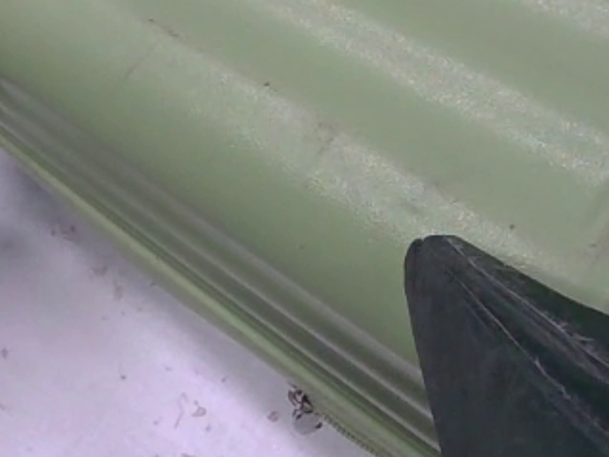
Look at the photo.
### Give me the range from the camera to the point at x=111, y=347. Tell me briefly.
Approximately 434 millimeters.

### Say how much deeper the point at x=115, y=173 sits than the point at x=245, y=194. Tell me briefly.
Roughly 38 millimeters farther from the camera.

### The point at x=514, y=102 — depth? Tell me briefly.
173 millimeters.

